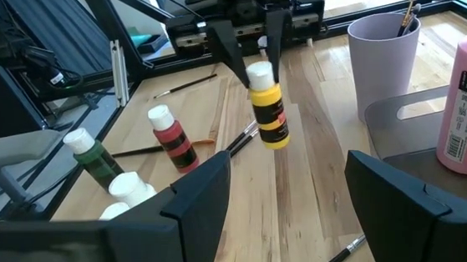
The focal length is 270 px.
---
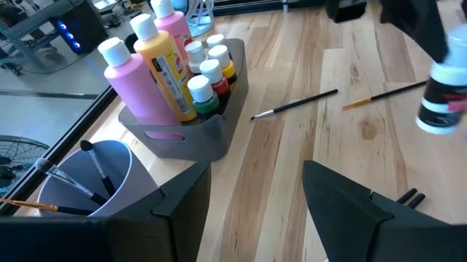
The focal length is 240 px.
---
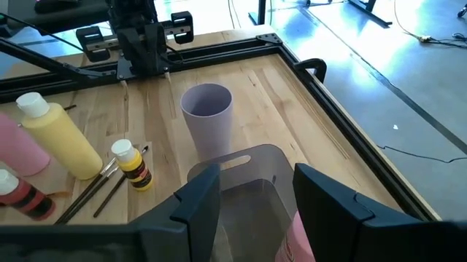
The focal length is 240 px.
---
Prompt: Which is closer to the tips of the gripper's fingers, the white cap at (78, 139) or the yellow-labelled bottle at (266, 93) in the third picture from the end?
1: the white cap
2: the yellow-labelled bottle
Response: 2: the yellow-labelled bottle

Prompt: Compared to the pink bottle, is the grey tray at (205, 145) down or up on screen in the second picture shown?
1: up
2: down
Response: 2: down

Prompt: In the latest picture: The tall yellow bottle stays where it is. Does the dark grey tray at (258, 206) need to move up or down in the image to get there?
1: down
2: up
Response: 2: up

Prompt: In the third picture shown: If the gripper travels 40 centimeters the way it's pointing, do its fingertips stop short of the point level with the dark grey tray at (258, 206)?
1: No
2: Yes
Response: 1: No

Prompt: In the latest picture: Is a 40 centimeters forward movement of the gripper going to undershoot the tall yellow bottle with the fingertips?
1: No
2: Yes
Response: 1: No

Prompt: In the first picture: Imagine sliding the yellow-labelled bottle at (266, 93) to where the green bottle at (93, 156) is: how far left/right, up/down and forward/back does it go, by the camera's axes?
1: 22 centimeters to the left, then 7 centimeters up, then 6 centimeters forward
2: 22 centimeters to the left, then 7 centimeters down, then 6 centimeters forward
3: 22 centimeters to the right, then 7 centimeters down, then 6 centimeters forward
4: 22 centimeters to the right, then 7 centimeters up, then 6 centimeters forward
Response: 2: 22 centimeters to the left, then 7 centimeters down, then 6 centimeters forward

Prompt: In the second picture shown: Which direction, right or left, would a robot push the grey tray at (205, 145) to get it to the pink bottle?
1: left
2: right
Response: 1: left

